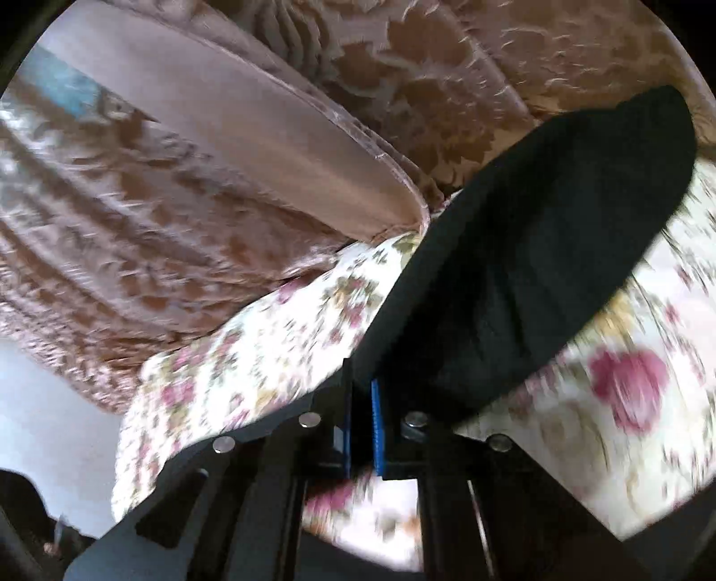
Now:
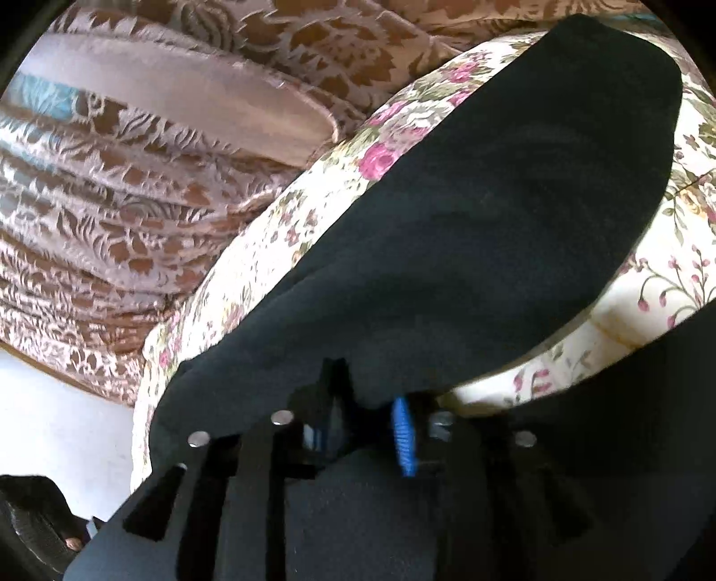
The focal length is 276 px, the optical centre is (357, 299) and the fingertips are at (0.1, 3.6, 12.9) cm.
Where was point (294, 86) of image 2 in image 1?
[391, 159]
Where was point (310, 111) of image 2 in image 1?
[401, 193]
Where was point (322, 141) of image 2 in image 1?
[399, 224]
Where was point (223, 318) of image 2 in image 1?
[257, 399]
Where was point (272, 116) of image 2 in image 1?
[353, 187]
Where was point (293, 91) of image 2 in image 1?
[391, 167]
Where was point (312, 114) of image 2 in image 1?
[402, 195]
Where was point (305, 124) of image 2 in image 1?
[389, 205]
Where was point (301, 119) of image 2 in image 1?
[387, 198]
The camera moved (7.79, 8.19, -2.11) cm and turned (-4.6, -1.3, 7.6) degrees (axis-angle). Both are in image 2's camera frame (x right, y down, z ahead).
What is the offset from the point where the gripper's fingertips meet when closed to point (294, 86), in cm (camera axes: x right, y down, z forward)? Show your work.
Same point in image 1: (391, 159)
Lens distortion: too large to triangulate
Depth ≈ 20.7 cm
Right of the camera ≈ -6.2 cm
Down from the camera ≈ -21.1 cm
From the fingertips = (right, down, depth) - fingertips = (-6.2, -21.1, 20.7) - (0.1, 3.6, 12.9) = (-6.3, -24.7, 7.8) cm
Between the fingers? no
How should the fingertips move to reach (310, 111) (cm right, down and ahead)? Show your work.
Same point in image 1: (401, 193)
Lens distortion: too large to triangulate
Depth ≈ 23.5 cm
Right of the camera ≈ -4.9 cm
Down from the camera ≈ -19.6 cm
From the fingertips = (right, down, depth) - fingertips = (-4.9, -19.6, 23.5) - (0.1, 3.6, 12.9) = (-5.0, -23.2, 10.6) cm
Between the fingers? no
